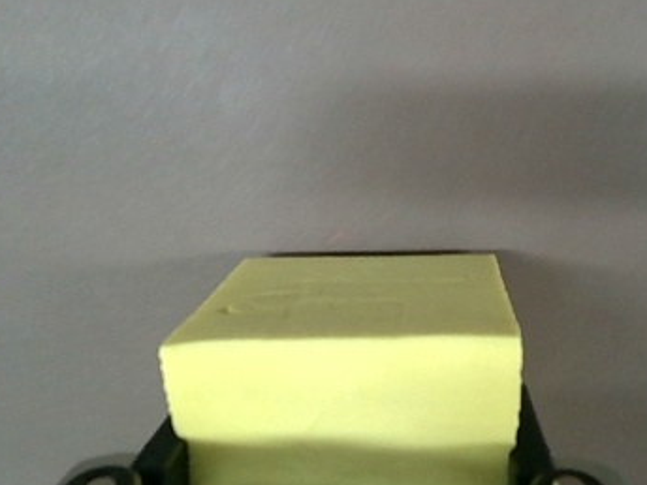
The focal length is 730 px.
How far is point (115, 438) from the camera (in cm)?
19.9
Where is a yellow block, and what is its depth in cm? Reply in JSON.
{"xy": [341, 386], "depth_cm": 12.6}
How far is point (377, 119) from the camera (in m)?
0.19
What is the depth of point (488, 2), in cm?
18.3
